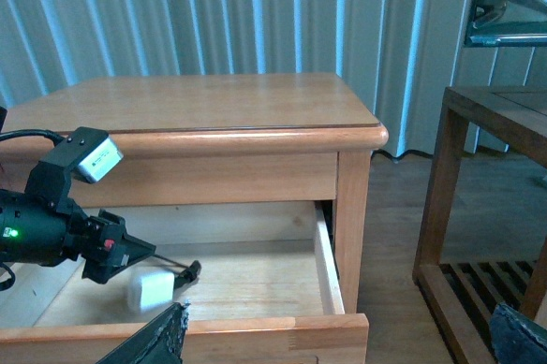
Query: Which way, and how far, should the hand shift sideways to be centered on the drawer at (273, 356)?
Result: left: 0.029 m
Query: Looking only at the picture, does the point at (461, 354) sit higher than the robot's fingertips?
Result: no
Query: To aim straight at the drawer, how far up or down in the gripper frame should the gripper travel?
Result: down: 0.163 m
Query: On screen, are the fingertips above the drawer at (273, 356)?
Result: yes
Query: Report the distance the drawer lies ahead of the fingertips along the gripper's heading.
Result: 0.128 m
